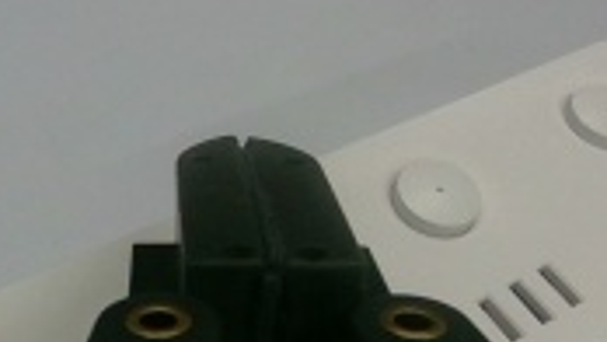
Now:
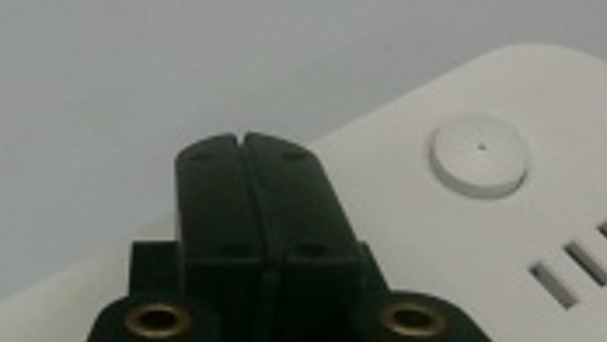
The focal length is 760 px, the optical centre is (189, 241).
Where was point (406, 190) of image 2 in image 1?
[549, 139]
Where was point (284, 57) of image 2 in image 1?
[379, 49]
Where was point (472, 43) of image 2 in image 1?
[537, 54]
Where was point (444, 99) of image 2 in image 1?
[567, 75]
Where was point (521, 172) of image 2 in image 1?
out of view
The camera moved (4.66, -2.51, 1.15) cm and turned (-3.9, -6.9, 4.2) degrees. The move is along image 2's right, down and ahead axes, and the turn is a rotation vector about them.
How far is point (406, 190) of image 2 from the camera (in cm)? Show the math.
In image 1: (549, 139)
Lens distortion: small
Corrected for the turn = (549, 139) rotated by (3.9, 6.9, -4.2) degrees = (663, 45)
Disparity in x = 663 − 406 = 257 px
Pixels from centre = 663 − 189 = 474 px
Depth = (focal length × move right − pixels from centre × move ahead) ÷ disparity = (760 × 4.66 − 474 × 1.15) ÷ 257 = (3541.6 − 545.1) ÷ 257 = 2996.5 ÷ 257 = 11.7 cm
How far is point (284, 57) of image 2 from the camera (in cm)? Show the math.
In image 1: (379, 49)
Lens distortion: small
Corrected for the turn = (379, 49) rotated by (3.9, 6.9, -4.2) degrees = (467, -33)
Disparity in x = 467 − 284 = 183 px
Pixels from centre = 467 − 189 = 278 px
Depth = (focal length × move right − pixels from centre × move ahead) ÷ disparity = (760 × 4.66 − 278 × 1.15) ÷ 183 = (3541.6 − 319.7) ÷ 183 = 3221.9 ÷ 183 = 17.6 cm
